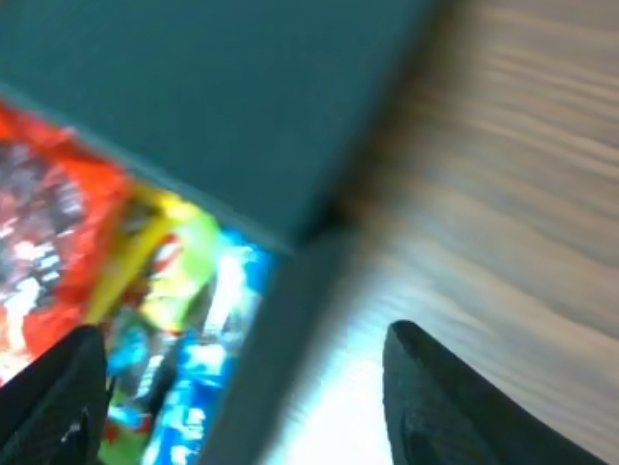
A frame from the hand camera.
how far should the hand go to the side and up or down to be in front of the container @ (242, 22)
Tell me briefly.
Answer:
It needs 0.001 m to the right and 0.033 m up.
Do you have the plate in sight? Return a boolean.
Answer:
False
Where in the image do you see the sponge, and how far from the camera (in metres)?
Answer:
This photo doesn't show any sponge.
